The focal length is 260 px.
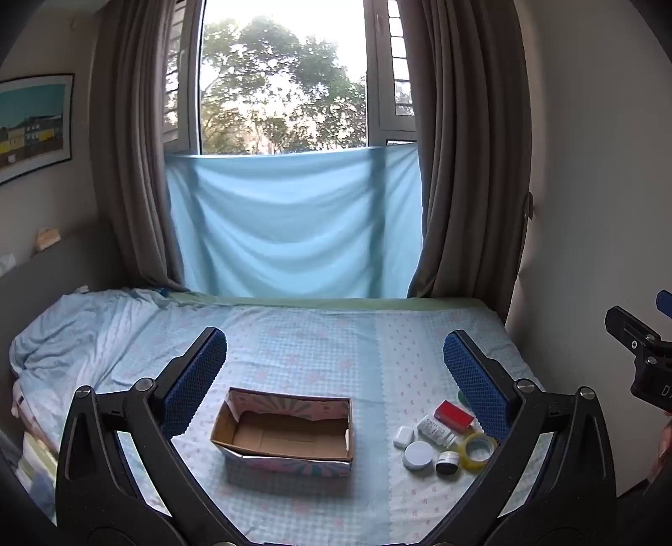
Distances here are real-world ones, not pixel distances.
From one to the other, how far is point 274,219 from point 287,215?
0.060 metres

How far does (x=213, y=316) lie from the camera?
3.127 ft

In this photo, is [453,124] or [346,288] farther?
[346,288]

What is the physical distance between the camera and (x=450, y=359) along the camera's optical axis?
0.329 feet

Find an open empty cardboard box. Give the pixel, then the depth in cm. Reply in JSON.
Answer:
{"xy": [286, 437], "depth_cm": 52.3}

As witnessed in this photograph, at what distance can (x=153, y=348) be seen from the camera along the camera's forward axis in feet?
2.424

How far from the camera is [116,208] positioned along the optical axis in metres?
0.970

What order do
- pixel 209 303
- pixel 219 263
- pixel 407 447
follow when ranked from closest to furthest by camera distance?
1. pixel 407 447
2. pixel 209 303
3. pixel 219 263

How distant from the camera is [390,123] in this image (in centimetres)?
98.2

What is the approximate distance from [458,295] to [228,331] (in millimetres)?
946

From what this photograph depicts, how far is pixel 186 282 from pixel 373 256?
0.992 metres

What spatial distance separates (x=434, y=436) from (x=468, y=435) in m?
0.091

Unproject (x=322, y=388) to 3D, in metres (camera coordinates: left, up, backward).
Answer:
(0.036, -0.371, -0.673)

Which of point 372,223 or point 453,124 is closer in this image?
point 453,124

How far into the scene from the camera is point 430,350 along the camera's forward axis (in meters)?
0.798

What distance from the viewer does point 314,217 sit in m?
1.098

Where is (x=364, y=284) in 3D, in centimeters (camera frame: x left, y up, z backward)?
(-13.5, -12.0, -120.2)

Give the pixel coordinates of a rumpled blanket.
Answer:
(76, 332)

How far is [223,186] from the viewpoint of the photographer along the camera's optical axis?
1061 millimetres
